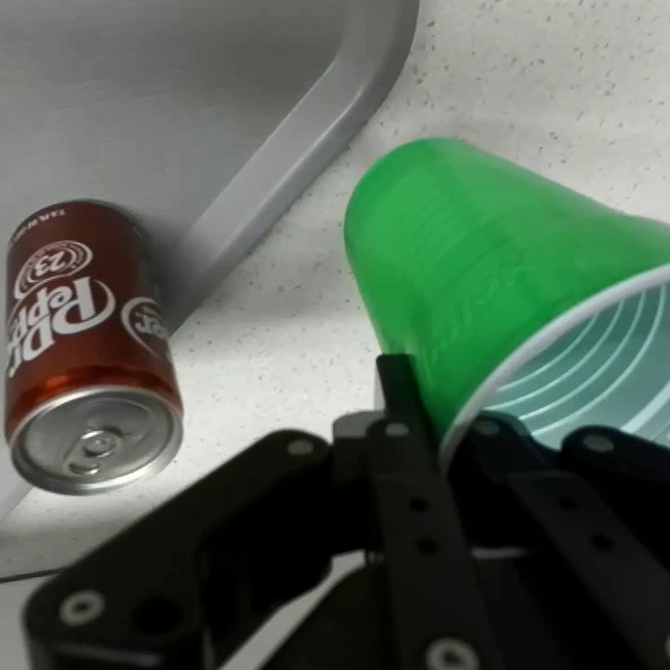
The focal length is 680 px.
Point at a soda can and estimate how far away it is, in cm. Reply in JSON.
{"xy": [92, 401], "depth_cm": 20.5}
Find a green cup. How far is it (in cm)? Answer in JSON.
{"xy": [625, 338], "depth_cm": 18.7}
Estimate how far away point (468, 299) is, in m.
0.143
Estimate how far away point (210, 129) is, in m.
0.268
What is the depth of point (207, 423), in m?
0.396
